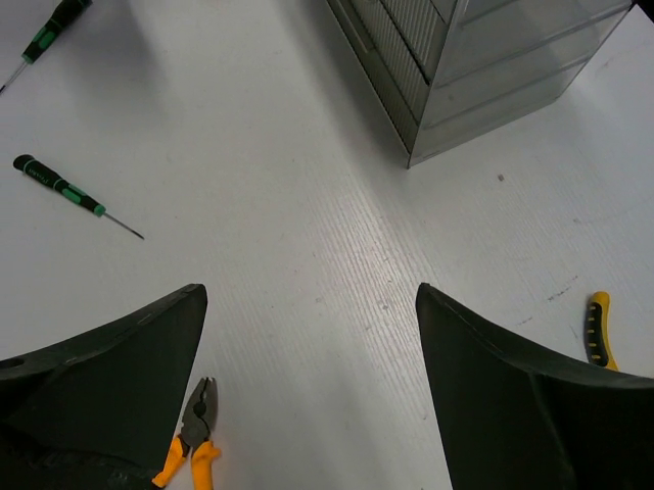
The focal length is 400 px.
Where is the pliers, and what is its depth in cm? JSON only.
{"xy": [200, 412], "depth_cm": 31.0}
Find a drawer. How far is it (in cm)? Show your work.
Location: (492, 82)
Edge pixels: (426, 109), (609, 33)
Size in the image = sqrt((609 - 426)**2 + (109 - 33)**2) = 198 px
Real size ~ 14.5 cm
Depth = focal length * real size / size in the image = 400 * 14.5 / 198 = 29.3 cm
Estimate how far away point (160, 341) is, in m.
0.11
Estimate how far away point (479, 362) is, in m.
0.09
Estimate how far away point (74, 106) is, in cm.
40.3
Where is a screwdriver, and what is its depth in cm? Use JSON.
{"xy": [26, 163], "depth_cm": 37.2}
